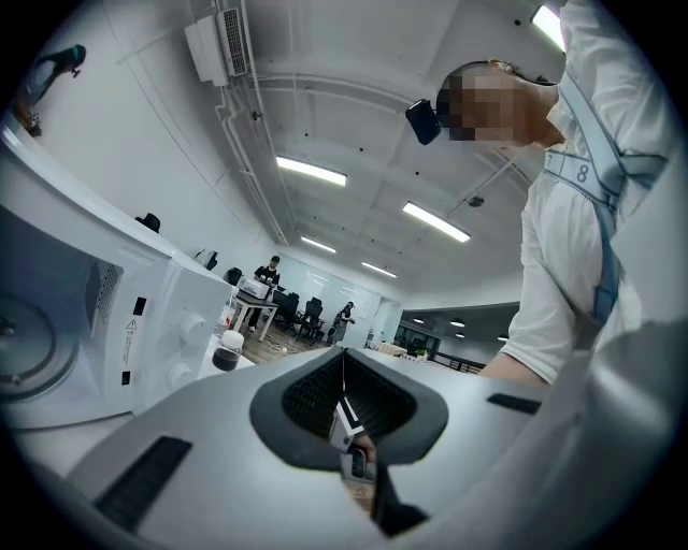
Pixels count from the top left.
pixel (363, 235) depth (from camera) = 506.9 centimetres.
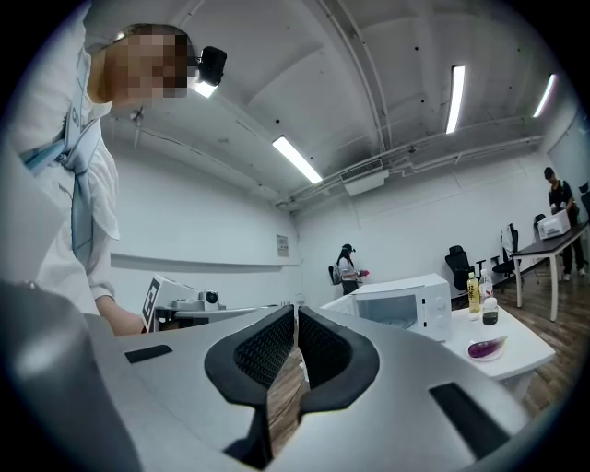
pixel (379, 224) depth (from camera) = 283.2 centimetres.
